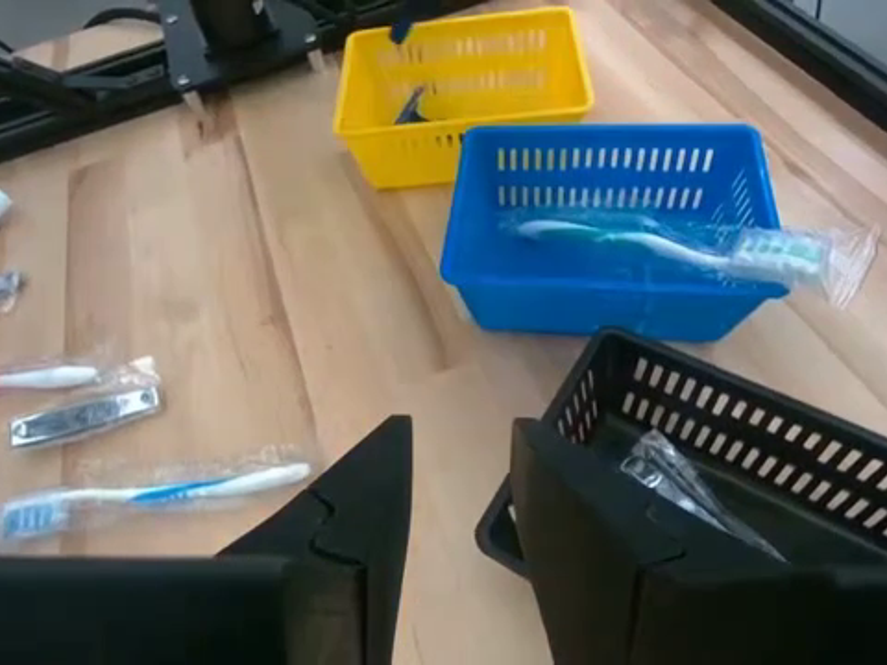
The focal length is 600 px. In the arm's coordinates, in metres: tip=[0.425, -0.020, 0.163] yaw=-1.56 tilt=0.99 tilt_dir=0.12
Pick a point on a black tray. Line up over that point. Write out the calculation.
Black tray: at (754, 460)
Going straight down, the gripper lands at: (508, 621)
Gap right in the image ≈ 0.110 m
Gap up in the image ≈ 0.057 m
Image right, in the arm's axes = (cos(yaw), sin(yaw)) = (cos(-1.56), sin(-1.56)) = (0.011, -1.000)
Image up, in the arm's axes = (-sin(yaw), cos(yaw)) = (1.000, 0.011)
Move = gap right * image right + gap up * image up = 0.110 * (0.011, -1.000) + 0.057 * (1.000, 0.011) = (0.058, -0.109) m
New position = tip + move = (0.425, -0.020) + (0.058, -0.109) = (0.483, -0.129) m
Length of the move = sqrt(0.058^2 + (-0.109)^2) = 0.123 m
Already lined up (within 0.02 m)? 0.123 >= 0.02, so no
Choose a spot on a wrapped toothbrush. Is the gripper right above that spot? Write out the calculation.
Wrapped toothbrush: at (664, 241)
Going straight down, the gripper lands at: (508, 621)
Gap right in the image ≈ 0.089 m
Gap up in the image ≈ 0.154 m
Image right, in the arm's axes = (cos(yaw), sin(yaw)) = (cos(-1.56), sin(-1.56)) = (0.011, -1.000)
Image up, in the arm's axes = (-sin(yaw), cos(yaw)) = (1.000, 0.011)
Move = gap right * image right + gap up * image up = 0.089 * (0.011, -1.000) + 0.154 * (1.000, 0.011) = (0.155, -0.087) m
New position = tip + move = (0.425, -0.020) + (0.155, -0.087) = (0.580, -0.107) m
Length of the move = sqrt(0.155^2 + (-0.087)^2) = 0.178 m
Lined up (within 0.02 m)? 0.178 >= 0.02, so no
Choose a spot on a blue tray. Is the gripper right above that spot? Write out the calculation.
Blue tray: at (607, 220)
Going straight down, the gripper lands at: (508, 621)
Gap right in the image ≈ 0.069 m
Gap up in the image ≈ 0.183 m
Image right, in the arm's axes = (cos(yaw), sin(yaw)) = (cos(-1.56), sin(-1.56)) = (0.011, -1.000)
Image up, in the arm's axes = (-sin(yaw), cos(yaw)) = (1.000, 0.011)
Move = gap right * image right + gap up * image up = 0.069 * (0.011, -1.000) + 0.183 * (1.000, 0.011) = (0.184, -0.067) m
New position = tip + move = (0.425, -0.020) + (0.184, -0.067) = (0.609, -0.087) m
Length of the move = sqrt(0.184^2 + (-0.067)^2) = 0.196 m
Lined up (within 0.02 m)? 0.196 >= 0.02, so no
